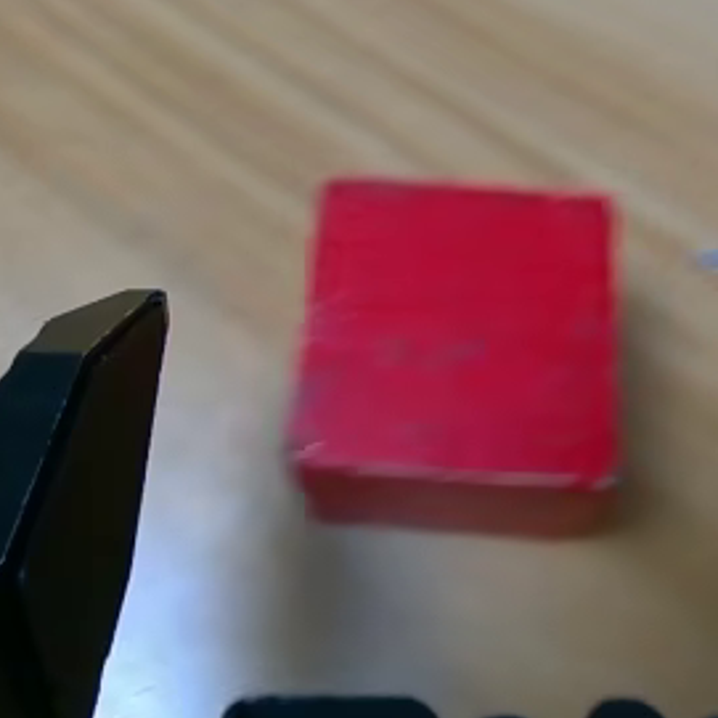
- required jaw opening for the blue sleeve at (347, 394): Not in view
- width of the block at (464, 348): 4 cm
